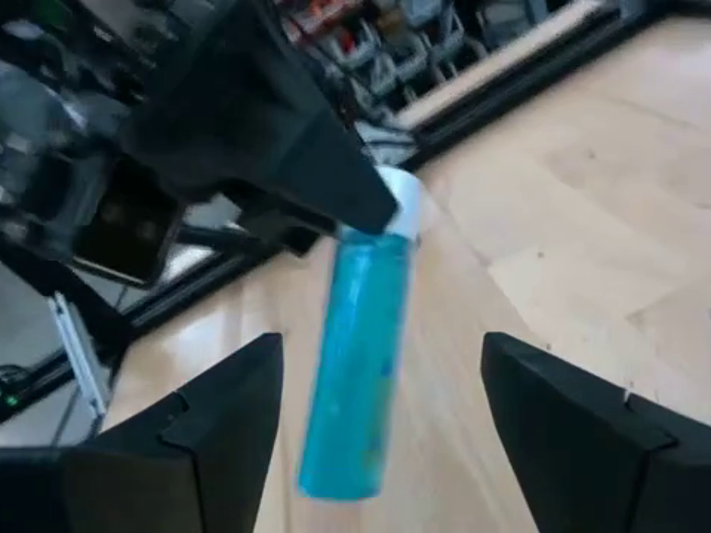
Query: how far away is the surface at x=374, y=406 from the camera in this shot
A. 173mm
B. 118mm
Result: B
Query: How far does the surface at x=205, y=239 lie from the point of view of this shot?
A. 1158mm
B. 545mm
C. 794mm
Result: B
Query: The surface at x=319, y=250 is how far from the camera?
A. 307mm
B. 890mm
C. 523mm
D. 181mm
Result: C
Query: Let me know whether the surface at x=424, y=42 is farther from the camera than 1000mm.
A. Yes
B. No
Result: A
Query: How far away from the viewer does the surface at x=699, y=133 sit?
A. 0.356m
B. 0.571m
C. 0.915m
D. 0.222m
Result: A
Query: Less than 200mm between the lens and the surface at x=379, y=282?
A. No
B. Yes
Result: B
